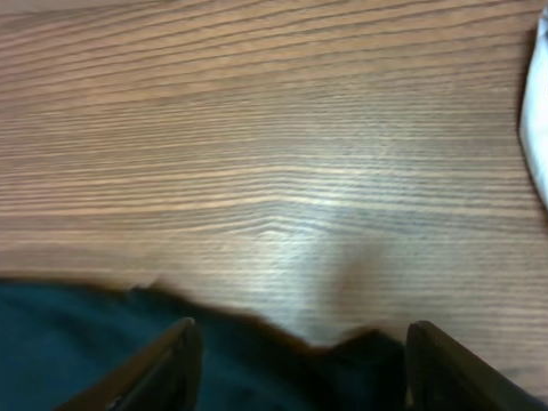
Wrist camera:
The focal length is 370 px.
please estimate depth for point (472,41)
~23.0 centimetres
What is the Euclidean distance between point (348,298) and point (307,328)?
~3.3 centimetres
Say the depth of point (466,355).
~6.9 centimetres
